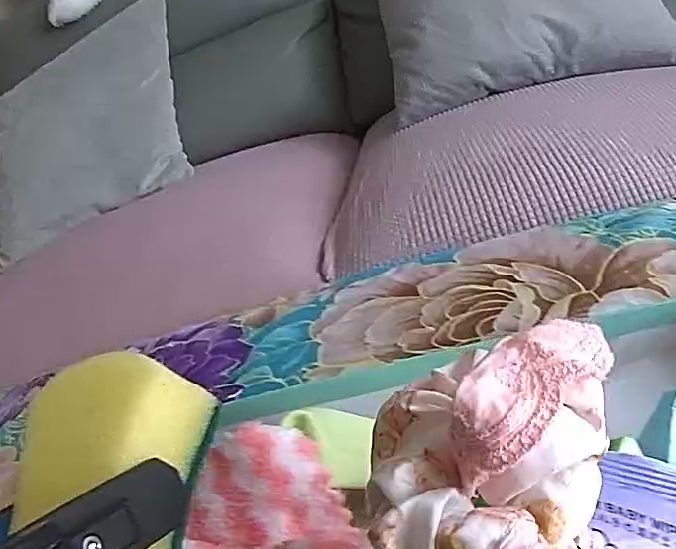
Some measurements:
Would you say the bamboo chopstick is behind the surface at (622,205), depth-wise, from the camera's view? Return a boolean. The camera can't see the bamboo chopstick from here.
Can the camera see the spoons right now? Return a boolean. false
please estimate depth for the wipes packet It's roughly 0.130 metres from the lens.
